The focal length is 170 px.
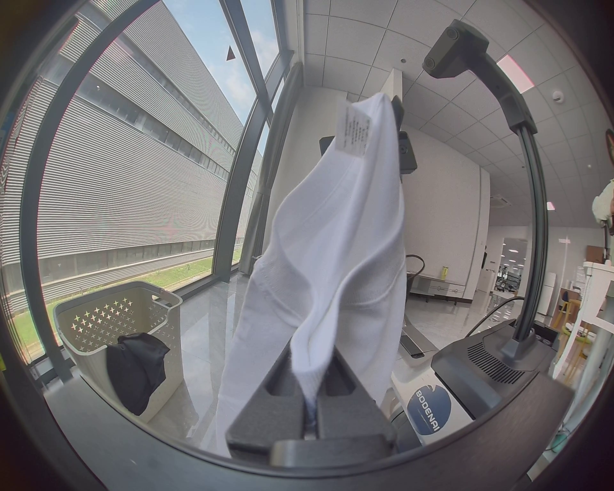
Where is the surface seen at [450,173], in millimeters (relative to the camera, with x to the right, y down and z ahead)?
(2525, -1291, 2233)

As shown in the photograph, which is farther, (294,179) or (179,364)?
(294,179)

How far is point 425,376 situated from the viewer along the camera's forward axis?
0.186m

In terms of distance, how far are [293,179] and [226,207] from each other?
0.926 m

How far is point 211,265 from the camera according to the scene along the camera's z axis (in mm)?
1385

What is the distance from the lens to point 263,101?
4.008 ft

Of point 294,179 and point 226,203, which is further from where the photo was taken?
point 294,179

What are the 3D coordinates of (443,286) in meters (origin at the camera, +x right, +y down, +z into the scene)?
(2.248, 0.662, 2.254)

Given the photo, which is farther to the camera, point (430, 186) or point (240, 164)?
point (430, 186)

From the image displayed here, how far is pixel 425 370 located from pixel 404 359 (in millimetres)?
79

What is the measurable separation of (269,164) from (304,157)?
527 mm

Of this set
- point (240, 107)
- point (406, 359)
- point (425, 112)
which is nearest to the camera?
point (406, 359)

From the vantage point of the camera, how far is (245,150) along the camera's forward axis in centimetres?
128.5

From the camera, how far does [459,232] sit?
7.609ft

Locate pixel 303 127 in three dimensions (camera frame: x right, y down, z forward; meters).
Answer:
(-0.042, -1.532, 1.853)

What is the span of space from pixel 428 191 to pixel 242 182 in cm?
268.0

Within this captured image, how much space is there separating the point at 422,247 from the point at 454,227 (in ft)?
2.642

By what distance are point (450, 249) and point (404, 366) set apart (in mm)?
3100

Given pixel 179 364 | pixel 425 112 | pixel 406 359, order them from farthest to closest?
pixel 425 112 > pixel 179 364 > pixel 406 359

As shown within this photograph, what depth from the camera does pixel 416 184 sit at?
2.244 metres

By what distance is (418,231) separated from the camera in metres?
2.309

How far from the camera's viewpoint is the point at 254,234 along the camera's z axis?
1730 mm

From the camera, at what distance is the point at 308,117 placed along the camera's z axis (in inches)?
72.41
